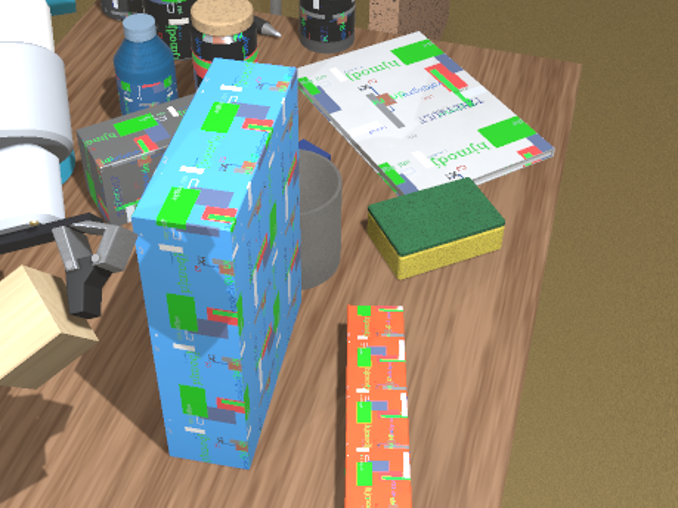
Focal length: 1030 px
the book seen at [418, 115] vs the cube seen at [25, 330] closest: The cube
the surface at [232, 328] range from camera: 26.0 inches
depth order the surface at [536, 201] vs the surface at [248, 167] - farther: The surface at [536, 201]
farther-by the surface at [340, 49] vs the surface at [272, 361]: 14.6 inches
